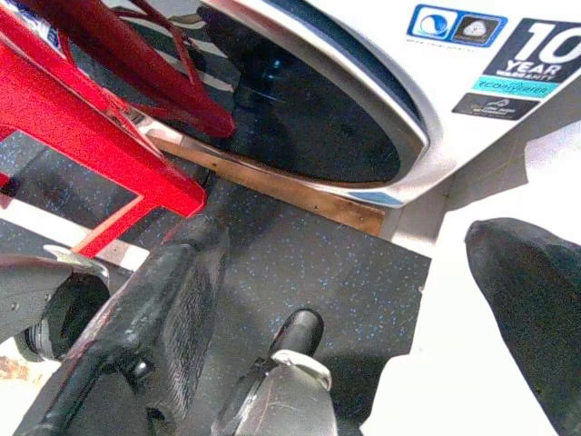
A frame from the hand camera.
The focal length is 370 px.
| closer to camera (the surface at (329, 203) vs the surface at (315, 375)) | surface at (315, 375) |
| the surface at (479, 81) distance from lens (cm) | 23.4 |
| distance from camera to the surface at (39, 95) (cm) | 36.6 |
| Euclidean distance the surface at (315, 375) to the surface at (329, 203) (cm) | 41.4 |
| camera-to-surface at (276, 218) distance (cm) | 70.0 |
